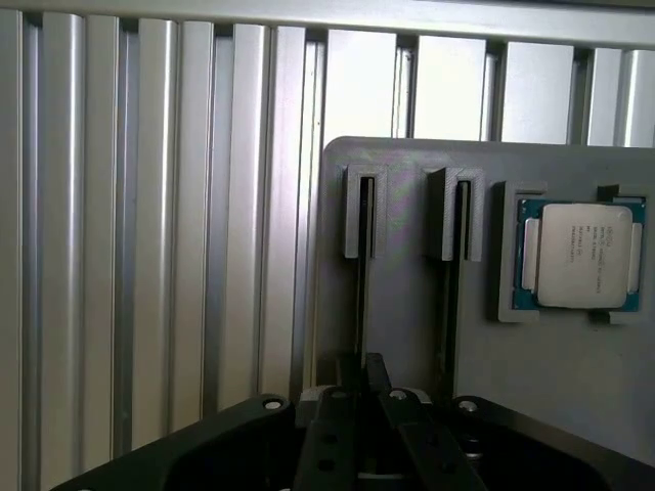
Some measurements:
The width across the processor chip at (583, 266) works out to 3.8 cm.
